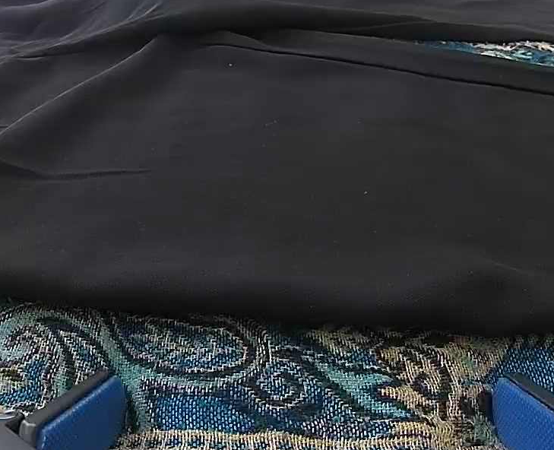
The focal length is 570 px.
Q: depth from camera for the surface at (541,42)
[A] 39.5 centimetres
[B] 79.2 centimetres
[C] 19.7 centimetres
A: A
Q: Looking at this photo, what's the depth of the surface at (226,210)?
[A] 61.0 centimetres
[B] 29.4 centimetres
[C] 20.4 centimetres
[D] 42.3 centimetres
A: C
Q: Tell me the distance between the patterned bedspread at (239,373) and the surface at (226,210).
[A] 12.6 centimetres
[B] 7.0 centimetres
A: B
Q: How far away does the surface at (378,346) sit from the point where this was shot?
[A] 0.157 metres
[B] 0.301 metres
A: A
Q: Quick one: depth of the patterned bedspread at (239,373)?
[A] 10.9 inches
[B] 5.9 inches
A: B
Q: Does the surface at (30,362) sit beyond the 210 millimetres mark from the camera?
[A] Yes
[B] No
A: B
